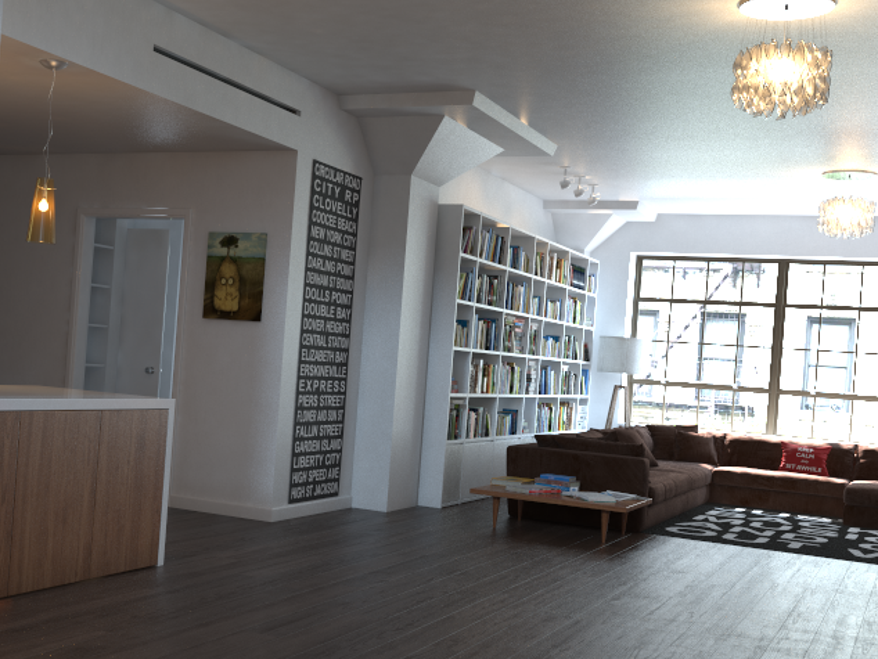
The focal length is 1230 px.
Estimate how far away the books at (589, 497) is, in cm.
864.5
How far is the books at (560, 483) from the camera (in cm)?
917.0
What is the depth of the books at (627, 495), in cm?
887.4
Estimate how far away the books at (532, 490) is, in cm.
884.4
